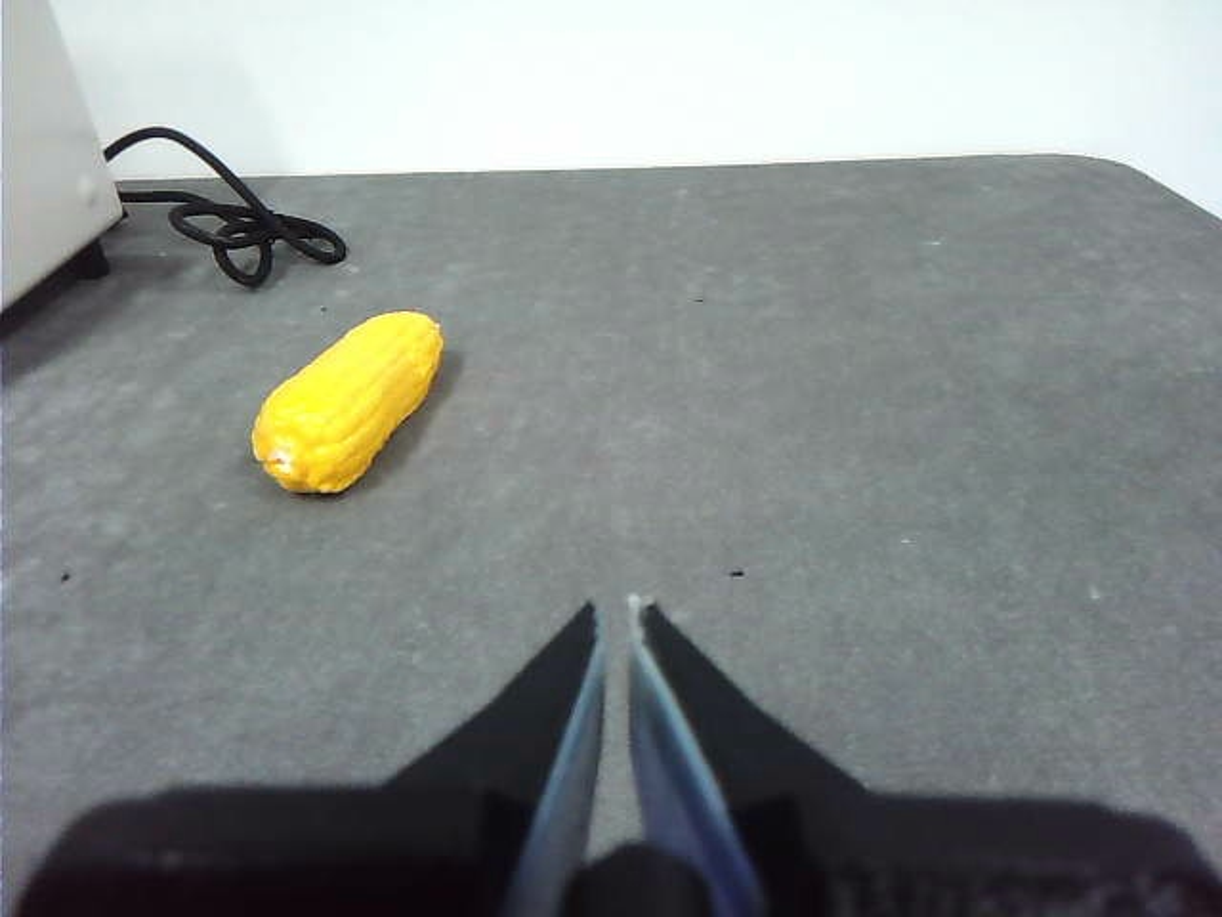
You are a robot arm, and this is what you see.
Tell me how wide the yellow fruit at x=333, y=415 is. Around 4.4 cm.
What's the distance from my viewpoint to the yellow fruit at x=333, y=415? Around 34.3 cm.
